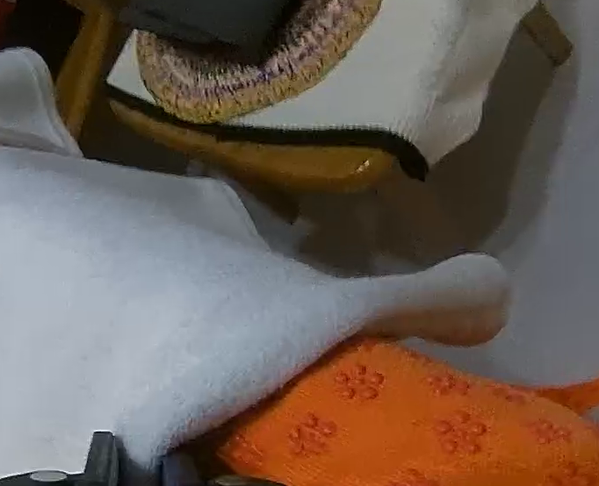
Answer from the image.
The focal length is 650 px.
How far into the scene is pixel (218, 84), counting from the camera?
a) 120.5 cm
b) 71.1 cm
b
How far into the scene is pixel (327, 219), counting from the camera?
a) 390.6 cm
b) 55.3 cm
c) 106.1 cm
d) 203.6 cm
c
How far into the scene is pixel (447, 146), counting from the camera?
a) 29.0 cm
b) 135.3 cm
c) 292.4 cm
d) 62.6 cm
d
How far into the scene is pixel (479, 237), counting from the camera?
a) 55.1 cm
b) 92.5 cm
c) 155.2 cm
b
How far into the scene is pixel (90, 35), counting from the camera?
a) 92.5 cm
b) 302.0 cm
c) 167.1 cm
a
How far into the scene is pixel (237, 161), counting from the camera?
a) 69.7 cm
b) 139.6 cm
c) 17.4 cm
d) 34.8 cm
a
